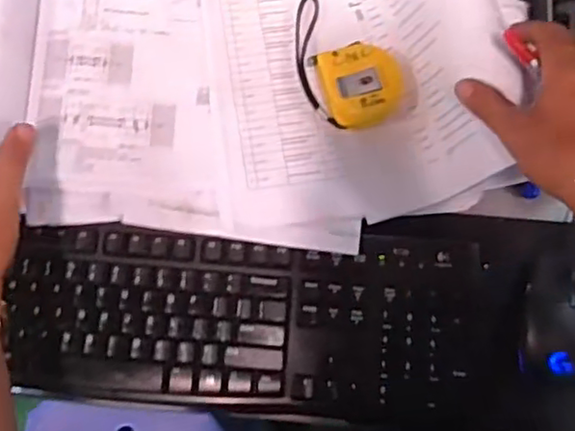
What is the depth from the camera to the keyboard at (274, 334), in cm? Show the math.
Edge pixels: (8, 310), (482, 328)
Real size across the line of sight ~ 38.5 cm
Size in the image = sqrt((482 - 8)**2 + (328 - 310)**2) = 474 px
Focal length ~ 620 px
Depth = focal length * real size / size in the image = 620 * 38.5 / 474 = 50.4 cm
